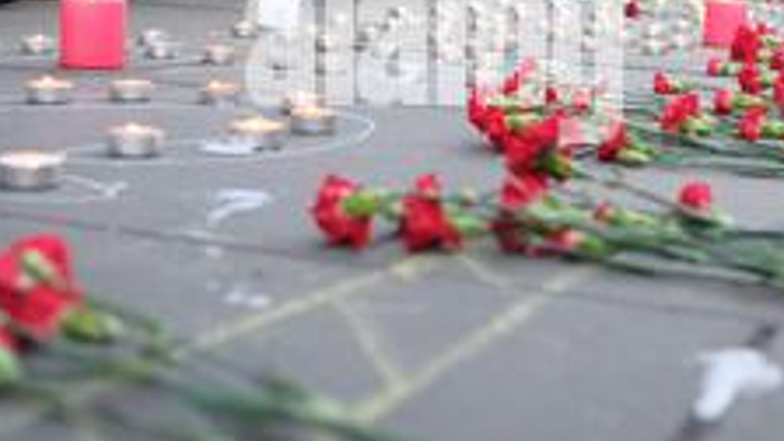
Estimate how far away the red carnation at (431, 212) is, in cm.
139.2
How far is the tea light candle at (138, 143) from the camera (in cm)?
195.4
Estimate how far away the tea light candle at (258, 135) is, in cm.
207.0
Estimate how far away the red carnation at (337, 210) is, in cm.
143.2
